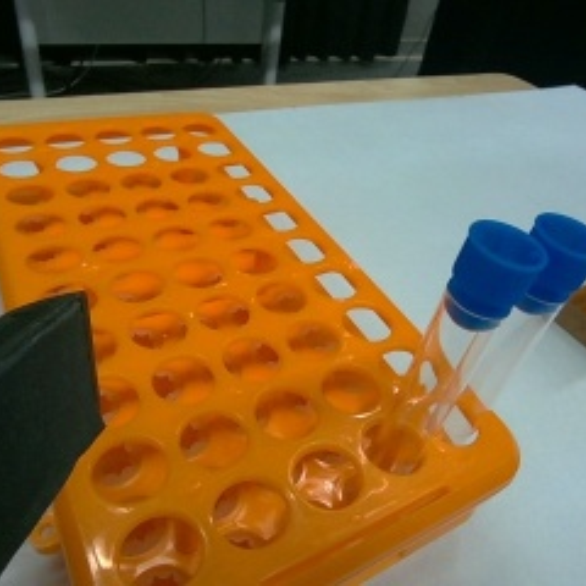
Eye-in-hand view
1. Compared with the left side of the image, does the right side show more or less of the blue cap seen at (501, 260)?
more
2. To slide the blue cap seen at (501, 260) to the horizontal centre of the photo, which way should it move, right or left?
left
